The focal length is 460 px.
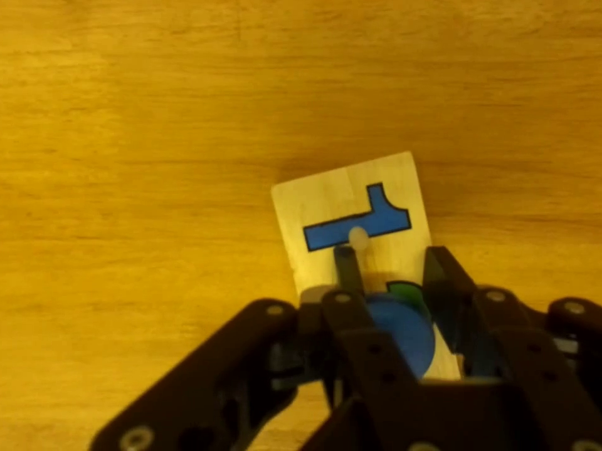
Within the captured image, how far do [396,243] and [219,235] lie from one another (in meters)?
0.071

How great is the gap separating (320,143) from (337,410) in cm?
11.2

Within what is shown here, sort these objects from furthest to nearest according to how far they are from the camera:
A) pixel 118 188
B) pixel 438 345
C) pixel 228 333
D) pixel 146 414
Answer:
pixel 118 188 → pixel 438 345 → pixel 228 333 → pixel 146 414

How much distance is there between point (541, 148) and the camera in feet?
0.569

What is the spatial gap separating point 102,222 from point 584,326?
172 millimetres

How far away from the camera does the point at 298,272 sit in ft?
0.564

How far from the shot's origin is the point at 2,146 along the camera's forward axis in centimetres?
18.7

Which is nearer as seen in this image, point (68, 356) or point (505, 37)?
point (505, 37)

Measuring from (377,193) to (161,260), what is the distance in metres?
0.092

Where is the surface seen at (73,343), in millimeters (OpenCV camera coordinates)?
(-97, 51, 200)

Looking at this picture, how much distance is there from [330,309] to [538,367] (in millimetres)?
51

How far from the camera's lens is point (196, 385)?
0.091 meters

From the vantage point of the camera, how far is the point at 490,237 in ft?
0.593

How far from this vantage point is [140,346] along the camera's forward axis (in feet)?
0.649

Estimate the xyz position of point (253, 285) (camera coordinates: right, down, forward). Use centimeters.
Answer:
(-1.9, 2.5, 19.0)

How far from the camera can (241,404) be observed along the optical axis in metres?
0.098

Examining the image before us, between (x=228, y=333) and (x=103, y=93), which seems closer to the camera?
(x=228, y=333)

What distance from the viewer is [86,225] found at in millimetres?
190

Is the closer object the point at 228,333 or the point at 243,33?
the point at 228,333

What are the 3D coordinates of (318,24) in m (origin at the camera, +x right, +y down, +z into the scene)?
(0.006, -0.075, 0.171)

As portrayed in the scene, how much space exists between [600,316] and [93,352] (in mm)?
188

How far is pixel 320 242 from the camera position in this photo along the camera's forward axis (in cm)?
16.9

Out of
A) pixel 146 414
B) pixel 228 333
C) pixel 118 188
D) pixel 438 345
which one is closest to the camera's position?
pixel 146 414
